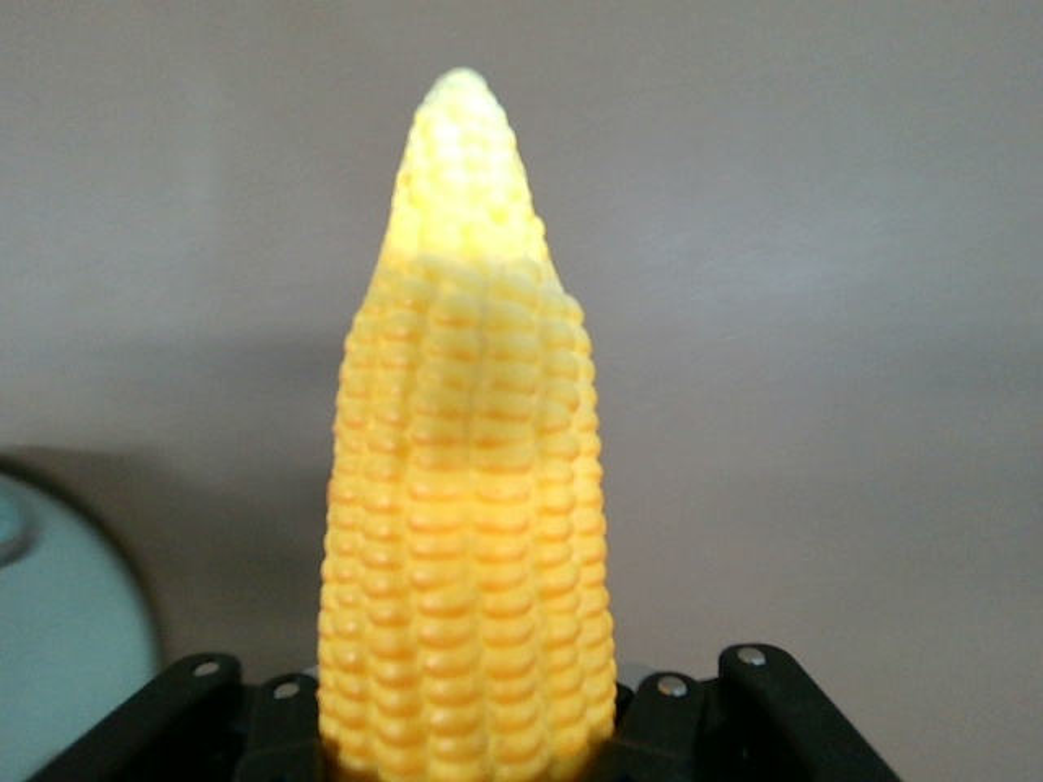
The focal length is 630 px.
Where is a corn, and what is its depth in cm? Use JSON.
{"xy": [468, 667], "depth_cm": 8.6}
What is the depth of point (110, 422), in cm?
37.2
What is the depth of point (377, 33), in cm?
33.7
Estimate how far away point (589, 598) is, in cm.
9.6
